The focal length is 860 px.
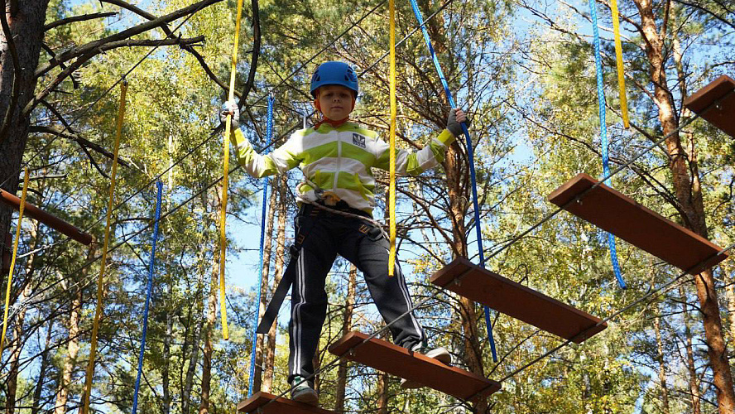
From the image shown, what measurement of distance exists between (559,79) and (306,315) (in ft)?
28.7

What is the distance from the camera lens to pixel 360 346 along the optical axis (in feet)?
12.6

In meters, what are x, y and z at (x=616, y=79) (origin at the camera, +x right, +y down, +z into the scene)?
(3.28, -1.69, 11.38)

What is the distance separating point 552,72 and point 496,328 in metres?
5.46

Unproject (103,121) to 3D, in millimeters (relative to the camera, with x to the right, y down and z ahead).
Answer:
(-5021, -1632, 16438)

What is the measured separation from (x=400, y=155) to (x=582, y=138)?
1164cm

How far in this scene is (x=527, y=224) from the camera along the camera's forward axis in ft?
53.9

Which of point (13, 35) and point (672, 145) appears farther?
point (672, 145)

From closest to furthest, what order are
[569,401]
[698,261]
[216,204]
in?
[698,261]
[569,401]
[216,204]

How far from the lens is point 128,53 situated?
18688 millimetres

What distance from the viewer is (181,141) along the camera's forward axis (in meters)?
15.6

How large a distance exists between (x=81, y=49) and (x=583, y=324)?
3.76 metres

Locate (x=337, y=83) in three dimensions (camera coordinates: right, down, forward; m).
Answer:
(-0.15, -0.63, 4.39)

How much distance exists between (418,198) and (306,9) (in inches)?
187

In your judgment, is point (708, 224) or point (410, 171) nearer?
point (410, 171)

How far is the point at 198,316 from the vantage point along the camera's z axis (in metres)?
15.6

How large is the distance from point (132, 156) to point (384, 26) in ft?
22.2

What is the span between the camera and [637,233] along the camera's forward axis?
3908 mm

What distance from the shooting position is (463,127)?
4227 millimetres

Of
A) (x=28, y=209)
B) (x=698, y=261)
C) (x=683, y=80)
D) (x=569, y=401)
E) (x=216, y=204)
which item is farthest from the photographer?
(x=216, y=204)

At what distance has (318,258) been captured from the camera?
14.5ft

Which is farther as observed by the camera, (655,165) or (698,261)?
(655,165)

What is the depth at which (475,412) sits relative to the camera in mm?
8242
